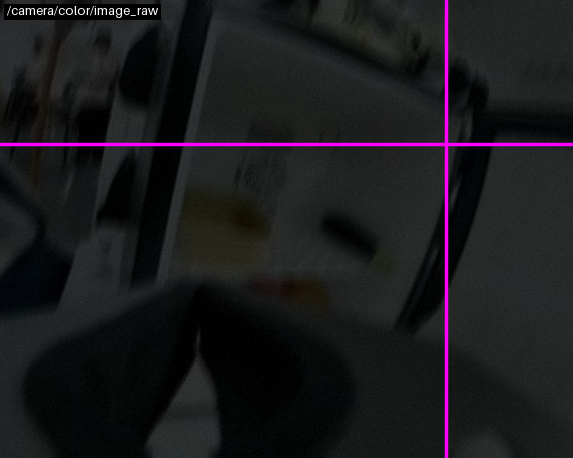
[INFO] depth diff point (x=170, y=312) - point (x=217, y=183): -341mm.
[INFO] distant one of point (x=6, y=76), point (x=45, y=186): Point (x=6, y=76).
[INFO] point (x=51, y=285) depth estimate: 482mm.
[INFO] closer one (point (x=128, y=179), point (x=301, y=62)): Point (x=301, y=62).
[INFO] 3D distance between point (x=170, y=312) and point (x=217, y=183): 364mm.
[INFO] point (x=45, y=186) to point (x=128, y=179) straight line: 2296mm.
